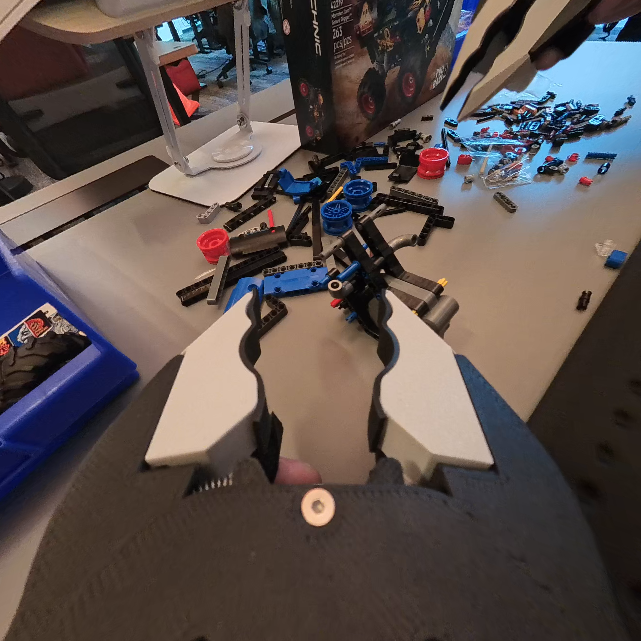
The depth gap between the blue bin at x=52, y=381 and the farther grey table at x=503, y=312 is 0.05 metres.
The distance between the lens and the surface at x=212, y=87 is 3.28 metres.
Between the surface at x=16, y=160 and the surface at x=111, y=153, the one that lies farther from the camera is the surface at x=16, y=160.
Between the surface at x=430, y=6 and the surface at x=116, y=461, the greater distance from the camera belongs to the surface at x=430, y=6.
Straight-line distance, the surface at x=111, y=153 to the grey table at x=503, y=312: 1.49 metres.
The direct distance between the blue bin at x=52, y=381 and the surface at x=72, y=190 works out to 0.43 metres.
